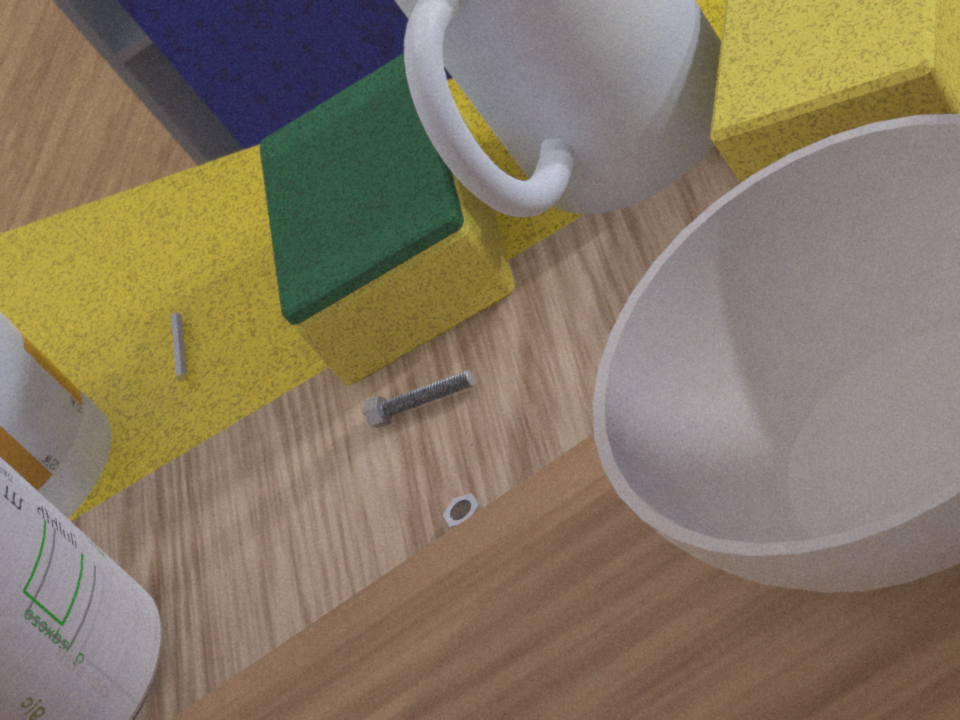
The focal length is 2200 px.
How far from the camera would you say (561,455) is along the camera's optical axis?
56.2 cm

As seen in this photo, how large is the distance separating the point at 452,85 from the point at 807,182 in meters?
0.24

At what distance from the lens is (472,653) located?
534 millimetres

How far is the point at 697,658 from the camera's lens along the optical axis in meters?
0.49

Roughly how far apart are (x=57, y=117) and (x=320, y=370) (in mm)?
2230

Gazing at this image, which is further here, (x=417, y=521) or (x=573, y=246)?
(x=573, y=246)

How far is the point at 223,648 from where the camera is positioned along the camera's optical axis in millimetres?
605

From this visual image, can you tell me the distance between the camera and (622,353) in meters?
0.50

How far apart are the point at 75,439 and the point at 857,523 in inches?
11.27

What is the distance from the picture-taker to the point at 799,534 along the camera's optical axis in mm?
493

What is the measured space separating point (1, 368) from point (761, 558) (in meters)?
0.30

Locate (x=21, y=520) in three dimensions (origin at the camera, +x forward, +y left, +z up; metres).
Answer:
(0.576, 0.120, -0.042)

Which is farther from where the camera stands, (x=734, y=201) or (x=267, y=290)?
(x=267, y=290)

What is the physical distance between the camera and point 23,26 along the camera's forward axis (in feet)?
10.00

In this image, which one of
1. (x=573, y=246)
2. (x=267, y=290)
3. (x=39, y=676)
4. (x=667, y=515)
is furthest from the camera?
(x=267, y=290)

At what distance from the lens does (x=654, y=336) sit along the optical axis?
51.0 cm

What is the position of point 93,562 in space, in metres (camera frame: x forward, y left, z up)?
(0.600, 0.105, -0.055)
